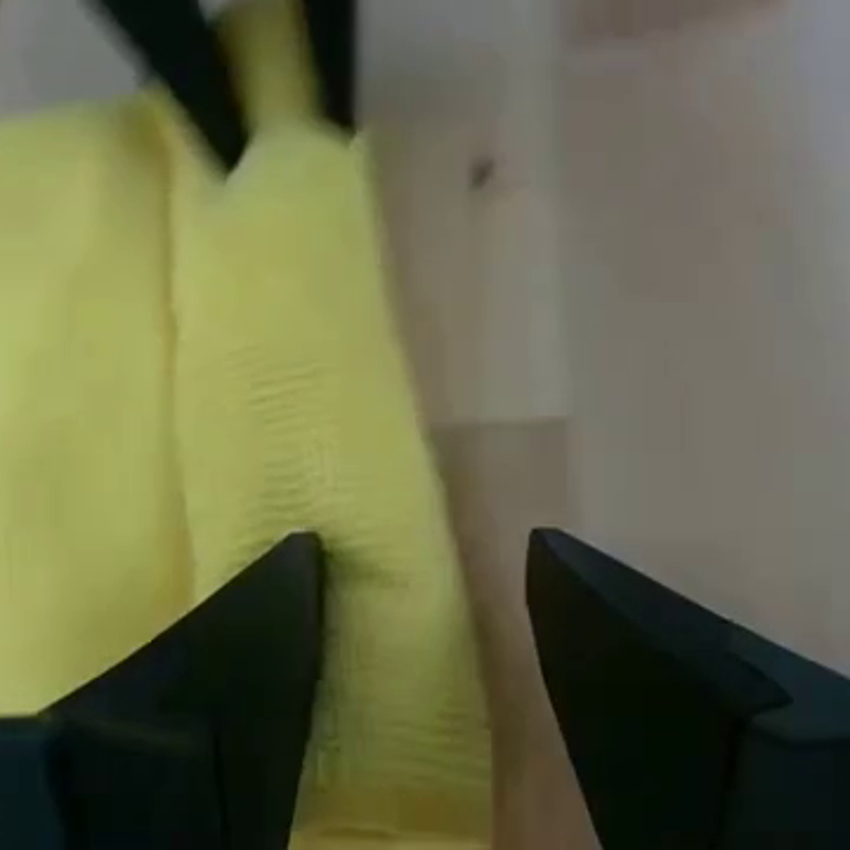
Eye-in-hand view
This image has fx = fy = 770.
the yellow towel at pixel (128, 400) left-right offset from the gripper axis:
5.1 centimetres to the left
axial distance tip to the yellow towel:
4.1 centimetres
